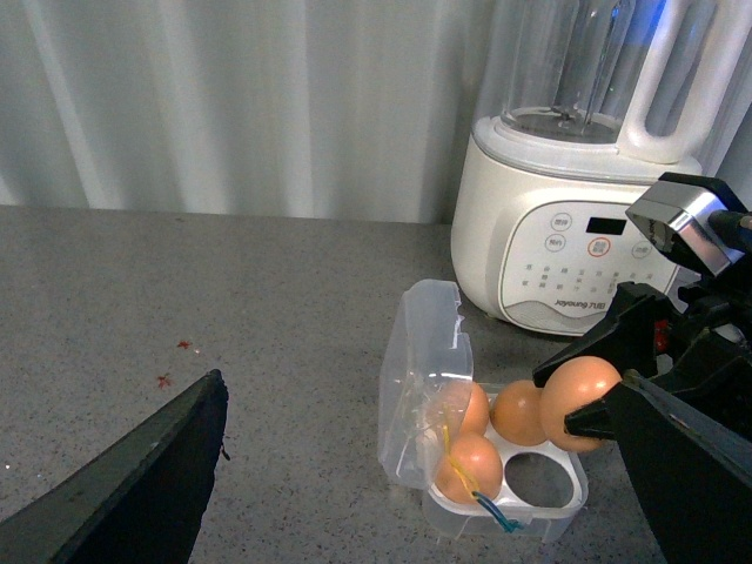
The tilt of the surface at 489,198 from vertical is 1°.
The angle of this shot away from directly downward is 59°.
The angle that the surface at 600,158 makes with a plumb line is 77°.
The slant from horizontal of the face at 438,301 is 19°.
